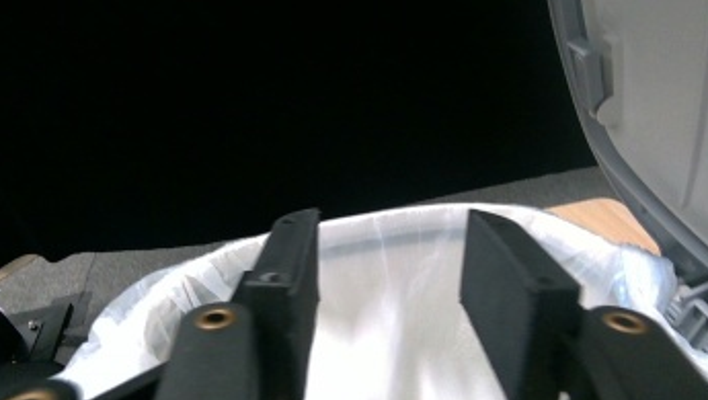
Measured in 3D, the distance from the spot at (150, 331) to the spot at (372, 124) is 945 mm.
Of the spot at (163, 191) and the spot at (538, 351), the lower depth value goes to the spot at (538, 351).
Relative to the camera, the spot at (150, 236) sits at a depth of 1241 mm.
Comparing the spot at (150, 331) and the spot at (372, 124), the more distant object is the spot at (372, 124).
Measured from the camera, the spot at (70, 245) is 1235 mm away.
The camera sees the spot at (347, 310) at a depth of 214 mm.
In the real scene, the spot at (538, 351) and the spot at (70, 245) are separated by 1430 mm, point to point.
